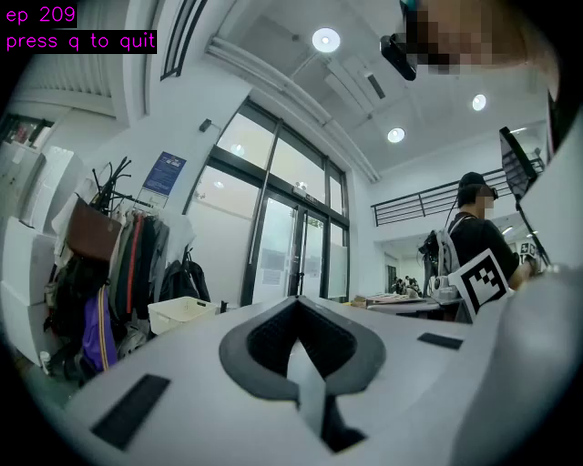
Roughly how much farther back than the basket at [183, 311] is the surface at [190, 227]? ~0.36 m.
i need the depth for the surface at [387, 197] ~4.02 m.
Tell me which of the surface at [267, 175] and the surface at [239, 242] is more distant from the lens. The surface at [267, 175].
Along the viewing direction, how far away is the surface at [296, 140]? ~3.02 m.
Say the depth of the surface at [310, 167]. ~3.13 m.
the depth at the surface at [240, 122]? ~2.06 m.
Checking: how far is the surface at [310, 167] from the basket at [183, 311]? ~3.39 m.
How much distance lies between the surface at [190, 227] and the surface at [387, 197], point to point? ~5.13 m.
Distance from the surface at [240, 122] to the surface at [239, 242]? ~2.19 m.
